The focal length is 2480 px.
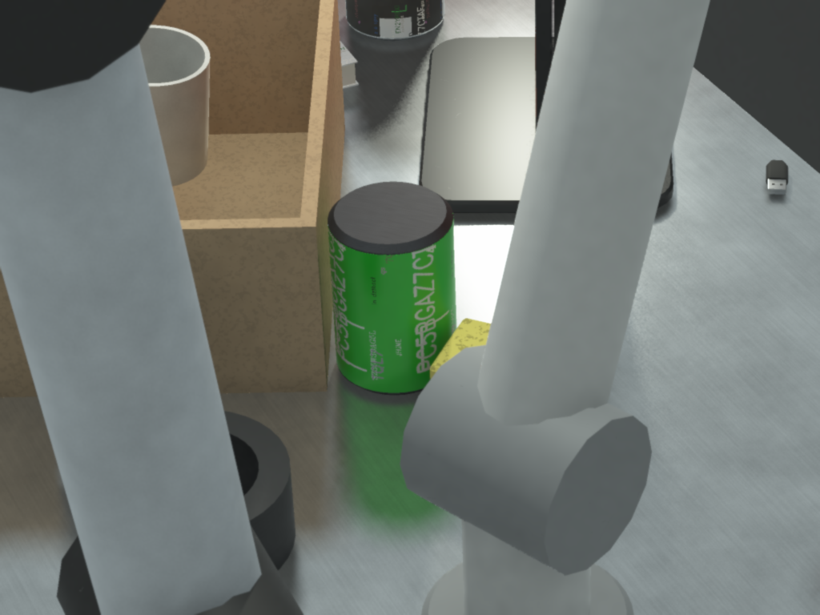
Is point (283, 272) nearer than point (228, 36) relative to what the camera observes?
Yes

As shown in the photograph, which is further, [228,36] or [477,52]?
[477,52]

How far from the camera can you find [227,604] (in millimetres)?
1088

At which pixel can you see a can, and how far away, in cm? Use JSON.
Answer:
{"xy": [391, 284], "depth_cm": 143.7}

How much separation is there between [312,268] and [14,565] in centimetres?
24.1

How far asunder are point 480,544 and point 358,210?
0.294 meters

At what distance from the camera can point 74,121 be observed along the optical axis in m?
0.924

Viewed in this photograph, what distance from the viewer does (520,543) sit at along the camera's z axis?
1.190 meters

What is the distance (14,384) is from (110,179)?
0.573m

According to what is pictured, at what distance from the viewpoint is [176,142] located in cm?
156.9

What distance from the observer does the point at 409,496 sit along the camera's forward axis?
1413 millimetres

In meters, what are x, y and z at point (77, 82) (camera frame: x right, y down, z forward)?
(-0.123, -0.083, 0.916)

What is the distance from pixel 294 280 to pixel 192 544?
0.404 meters

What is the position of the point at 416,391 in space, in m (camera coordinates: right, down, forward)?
(0.004, 0.050, 1.485)

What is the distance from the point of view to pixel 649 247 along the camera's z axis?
160.7 cm

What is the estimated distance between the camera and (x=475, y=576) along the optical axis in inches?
48.98

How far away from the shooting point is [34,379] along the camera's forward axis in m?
1.022

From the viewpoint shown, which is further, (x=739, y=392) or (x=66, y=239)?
(x=739, y=392)
